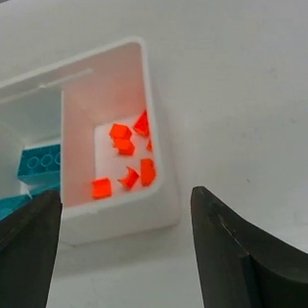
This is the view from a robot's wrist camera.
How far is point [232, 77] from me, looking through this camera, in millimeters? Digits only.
375
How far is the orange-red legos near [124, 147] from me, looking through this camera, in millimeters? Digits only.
362
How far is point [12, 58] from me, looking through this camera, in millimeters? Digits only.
506
